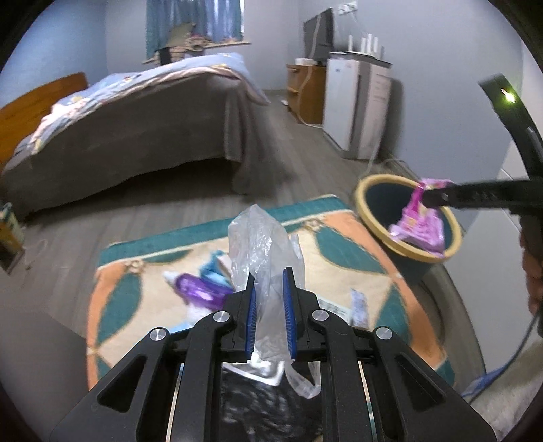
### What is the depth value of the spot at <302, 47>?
about 223cm

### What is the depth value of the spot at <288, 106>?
about 181cm

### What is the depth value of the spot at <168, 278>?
about 28cm

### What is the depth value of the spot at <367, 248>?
about 33cm

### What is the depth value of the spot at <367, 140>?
about 102cm

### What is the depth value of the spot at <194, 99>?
about 62cm

